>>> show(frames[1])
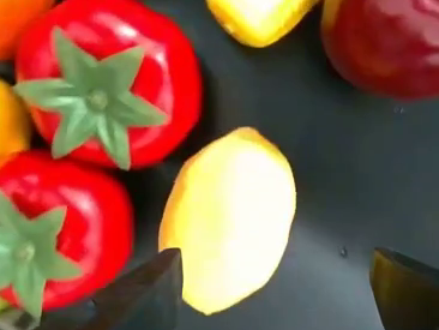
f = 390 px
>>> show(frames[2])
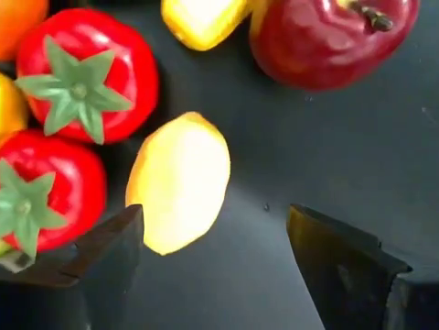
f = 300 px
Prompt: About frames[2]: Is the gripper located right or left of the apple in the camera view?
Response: left

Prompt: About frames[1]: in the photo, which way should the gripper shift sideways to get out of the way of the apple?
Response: left

